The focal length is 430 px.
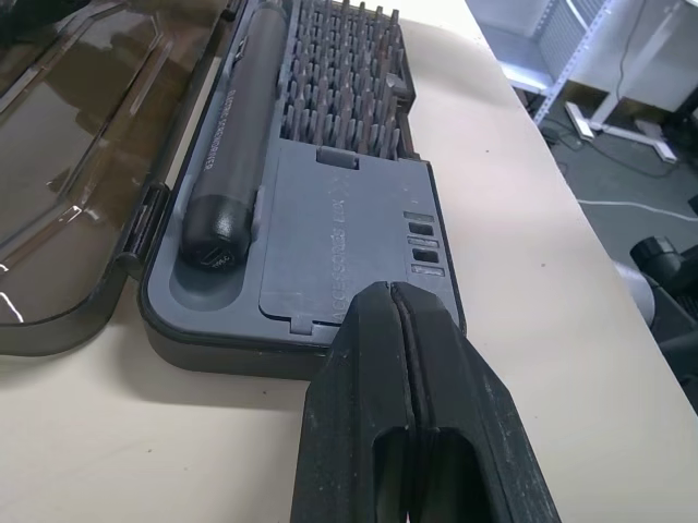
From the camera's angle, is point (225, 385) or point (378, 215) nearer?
point (225, 385)

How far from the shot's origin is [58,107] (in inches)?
5.35

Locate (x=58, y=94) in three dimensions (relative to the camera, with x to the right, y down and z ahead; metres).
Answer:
(-0.098, -0.058, 0.140)

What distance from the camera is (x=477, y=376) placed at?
2.57 inches

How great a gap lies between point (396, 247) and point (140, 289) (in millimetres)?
68

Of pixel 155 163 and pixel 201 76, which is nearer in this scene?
pixel 155 163

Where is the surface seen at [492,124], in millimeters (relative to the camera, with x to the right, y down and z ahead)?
(72, -72, 215)

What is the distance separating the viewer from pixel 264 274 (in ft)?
0.351

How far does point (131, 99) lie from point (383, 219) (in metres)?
0.101

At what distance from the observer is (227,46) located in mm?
164

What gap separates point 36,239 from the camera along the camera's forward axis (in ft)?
0.341

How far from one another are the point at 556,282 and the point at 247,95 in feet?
0.415

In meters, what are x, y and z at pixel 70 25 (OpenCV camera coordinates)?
(-0.113, -0.097, 0.168)

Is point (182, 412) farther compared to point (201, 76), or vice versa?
point (201, 76)

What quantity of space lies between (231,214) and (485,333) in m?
0.080

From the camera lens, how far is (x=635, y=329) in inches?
5.84

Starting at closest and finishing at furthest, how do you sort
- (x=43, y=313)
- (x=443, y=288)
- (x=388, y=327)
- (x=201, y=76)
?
(x=388, y=327)
(x=43, y=313)
(x=443, y=288)
(x=201, y=76)

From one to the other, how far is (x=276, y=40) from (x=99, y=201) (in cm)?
10.0

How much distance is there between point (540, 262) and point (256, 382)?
0.110 metres

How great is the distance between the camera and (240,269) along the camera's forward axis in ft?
0.351

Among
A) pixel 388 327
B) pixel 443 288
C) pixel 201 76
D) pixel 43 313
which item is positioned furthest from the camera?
pixel 201 76

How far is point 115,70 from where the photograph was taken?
157mm

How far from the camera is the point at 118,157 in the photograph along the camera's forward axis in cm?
13.2
